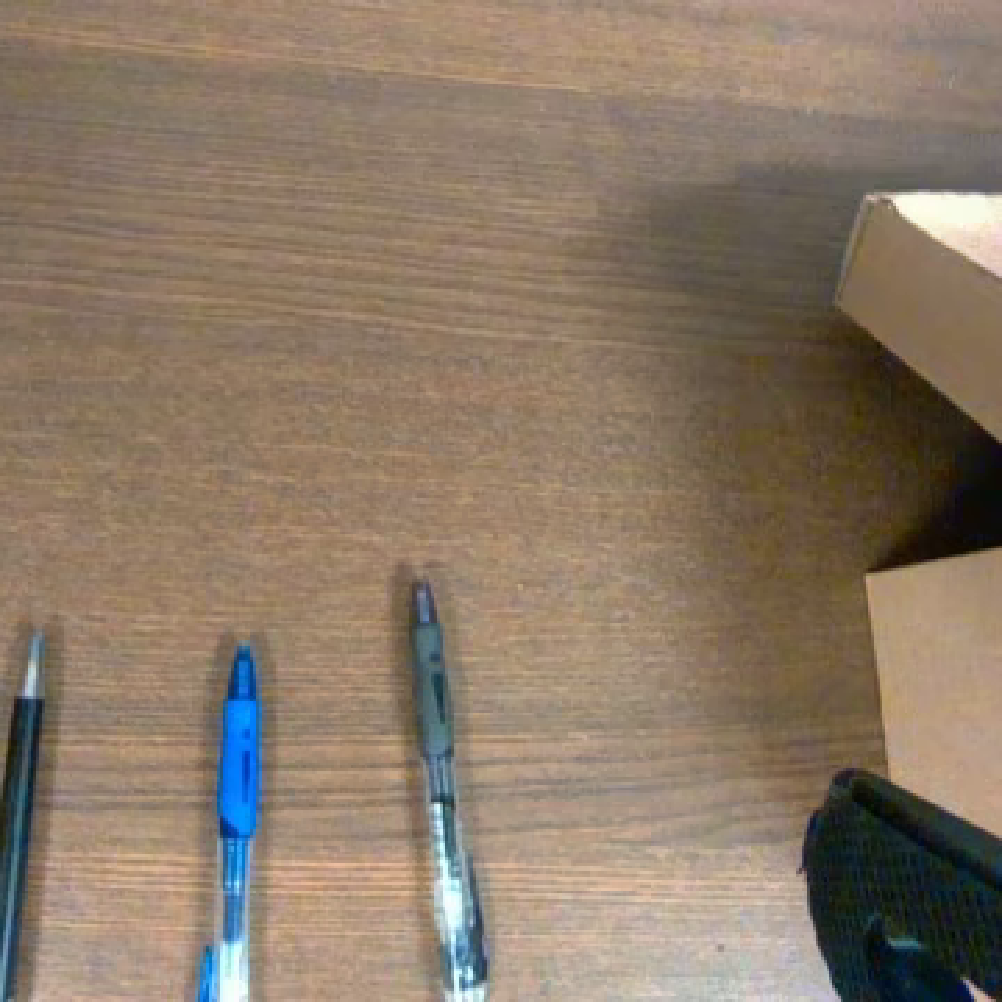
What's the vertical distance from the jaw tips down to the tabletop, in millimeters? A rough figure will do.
198mm
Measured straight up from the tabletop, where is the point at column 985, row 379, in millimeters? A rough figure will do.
73mm
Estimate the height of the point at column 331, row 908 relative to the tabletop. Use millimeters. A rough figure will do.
0mm
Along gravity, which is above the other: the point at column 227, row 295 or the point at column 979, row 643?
the point at column 979, row 643
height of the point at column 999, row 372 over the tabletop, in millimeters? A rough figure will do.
78mm
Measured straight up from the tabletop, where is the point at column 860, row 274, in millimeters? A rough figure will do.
23mm
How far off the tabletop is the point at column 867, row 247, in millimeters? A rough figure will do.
29mm
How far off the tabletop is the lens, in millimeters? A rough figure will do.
297mm
